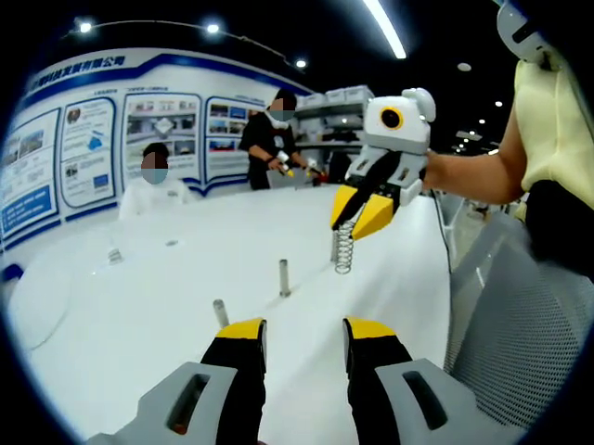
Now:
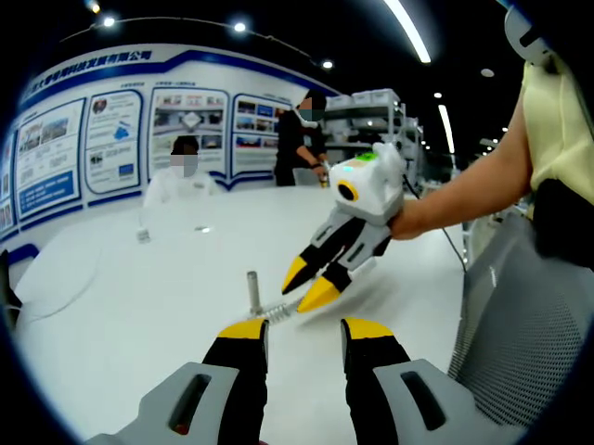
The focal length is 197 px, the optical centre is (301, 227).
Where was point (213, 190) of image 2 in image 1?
[187, 198]
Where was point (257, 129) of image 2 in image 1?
[230, 132]
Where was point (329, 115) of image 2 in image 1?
[303, 114]
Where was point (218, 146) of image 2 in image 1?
[191, 152]
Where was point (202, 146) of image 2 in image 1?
[175, 153]
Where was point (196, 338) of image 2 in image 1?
[172, 370]
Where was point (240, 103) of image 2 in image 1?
[213, 106]
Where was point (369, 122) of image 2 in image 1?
[344, 120]
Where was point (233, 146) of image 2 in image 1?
[206, 150]
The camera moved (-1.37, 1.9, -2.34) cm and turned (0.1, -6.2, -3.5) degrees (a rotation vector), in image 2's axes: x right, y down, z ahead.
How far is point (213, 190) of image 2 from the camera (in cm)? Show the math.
Same point in image 1: (187, 198)
Lens distortion: too large to triangulate
Depth by eye ≈ 137.1 cm
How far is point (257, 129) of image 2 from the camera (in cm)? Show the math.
Same point in image 1: (230, 132)
Lens distortion: too large to triangulate
Depth by eye ≈ 231.2 cm
